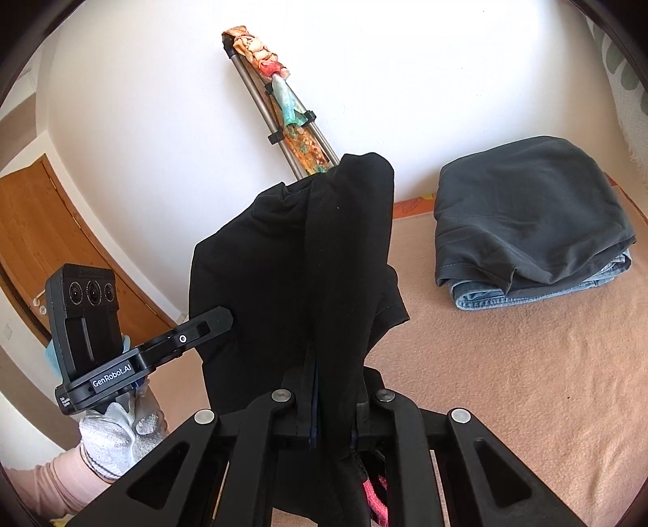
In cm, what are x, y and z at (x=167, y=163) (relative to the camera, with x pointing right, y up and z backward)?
(-53.4, 39.1, -64.4)

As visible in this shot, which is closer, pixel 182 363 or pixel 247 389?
pixel 247 389

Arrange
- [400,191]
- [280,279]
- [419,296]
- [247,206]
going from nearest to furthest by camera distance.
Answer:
[280,279]
[419,296]
[400,191]
[247,206]

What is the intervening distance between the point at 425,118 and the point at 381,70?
0.119 m

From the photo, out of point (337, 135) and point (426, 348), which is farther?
point (337, 135)

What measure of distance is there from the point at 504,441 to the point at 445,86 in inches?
19.66

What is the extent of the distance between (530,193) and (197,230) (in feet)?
3.240

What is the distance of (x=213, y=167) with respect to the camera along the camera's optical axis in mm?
611

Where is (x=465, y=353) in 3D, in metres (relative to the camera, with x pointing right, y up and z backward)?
(0.137, -0.072, -0.211)

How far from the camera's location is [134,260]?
1443 mm

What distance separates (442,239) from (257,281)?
20.6 cm

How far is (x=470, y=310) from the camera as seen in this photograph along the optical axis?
0.241m

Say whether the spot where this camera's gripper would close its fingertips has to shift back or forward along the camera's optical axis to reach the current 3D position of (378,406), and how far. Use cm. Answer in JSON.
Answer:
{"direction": "back", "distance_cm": 5.8}

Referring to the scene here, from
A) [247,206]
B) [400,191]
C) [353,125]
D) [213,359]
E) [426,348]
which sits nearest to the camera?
[213,359]

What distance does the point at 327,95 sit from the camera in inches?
15.35

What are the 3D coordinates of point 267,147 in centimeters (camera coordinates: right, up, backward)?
(-14.0, 31.5, -52.2)

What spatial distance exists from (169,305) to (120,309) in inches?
18.72

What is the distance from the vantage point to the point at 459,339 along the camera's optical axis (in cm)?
22.6

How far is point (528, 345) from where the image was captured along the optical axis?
0.173 meters

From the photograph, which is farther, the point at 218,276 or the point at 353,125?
the point at 353,125

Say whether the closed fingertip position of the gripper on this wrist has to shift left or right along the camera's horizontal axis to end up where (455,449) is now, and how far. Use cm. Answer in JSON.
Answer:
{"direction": "right", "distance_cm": 3.5}

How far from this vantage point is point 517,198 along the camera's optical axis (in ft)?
0.724

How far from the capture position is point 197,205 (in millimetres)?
752

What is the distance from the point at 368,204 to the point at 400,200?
0.470 m

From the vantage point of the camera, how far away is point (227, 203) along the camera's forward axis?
2.296 ft

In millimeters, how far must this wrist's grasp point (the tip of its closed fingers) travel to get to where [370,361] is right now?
155

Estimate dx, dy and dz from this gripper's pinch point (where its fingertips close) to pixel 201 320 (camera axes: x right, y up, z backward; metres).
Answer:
(-0.085, 0.010, -0.022)
